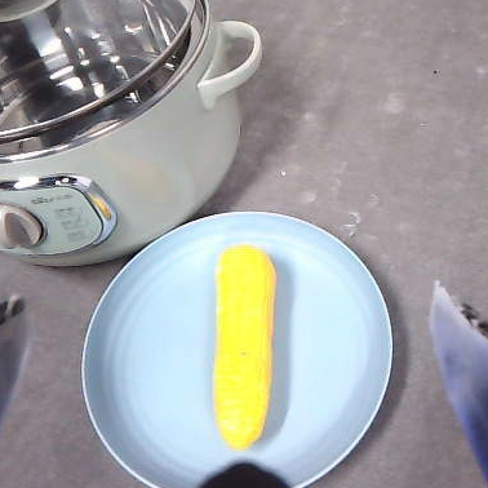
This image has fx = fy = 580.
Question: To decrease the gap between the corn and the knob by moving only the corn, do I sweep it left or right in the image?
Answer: Left

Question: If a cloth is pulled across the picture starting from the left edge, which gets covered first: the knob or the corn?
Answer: The knob

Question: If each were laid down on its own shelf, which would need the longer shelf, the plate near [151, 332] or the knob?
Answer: The plate

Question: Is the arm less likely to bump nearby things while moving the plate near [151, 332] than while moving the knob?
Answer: No

